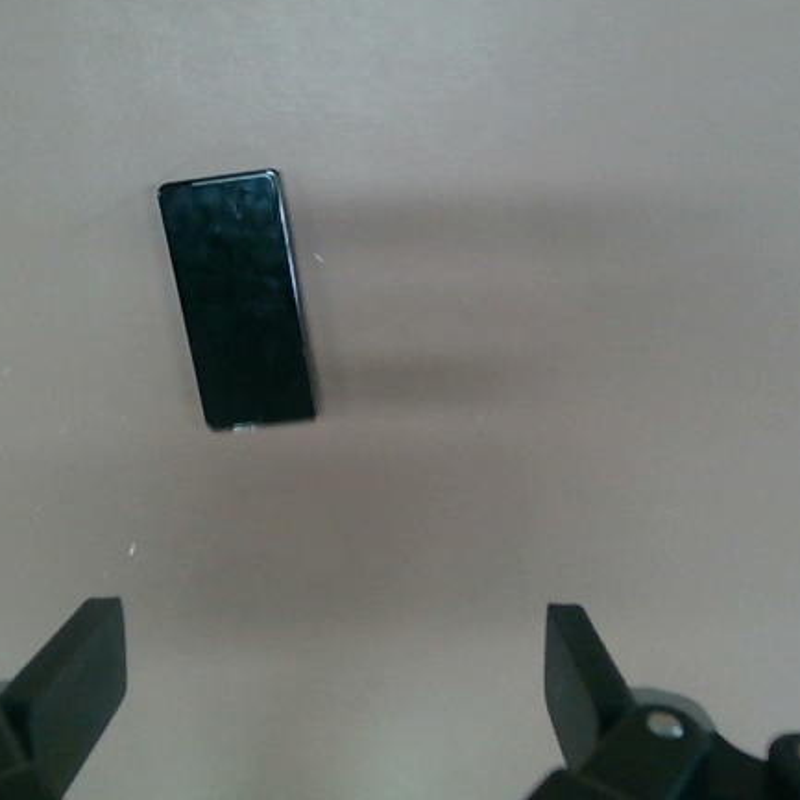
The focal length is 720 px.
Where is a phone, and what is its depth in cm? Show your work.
Position in the image: (226, 222)
Opposite edges: (217, 177), (258, 425)
Size in pixels = sqrt((258 - 217)^2 + (425 - 177)^2) = 251 px
Real size ≈ 15.8 cm
Distance from the camera = focal length * real size / size in pixels = 720 * 15.8 / 251 = 45.3 cm
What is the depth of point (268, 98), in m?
0.411
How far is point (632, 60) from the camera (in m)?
0.407
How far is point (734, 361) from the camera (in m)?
0.464
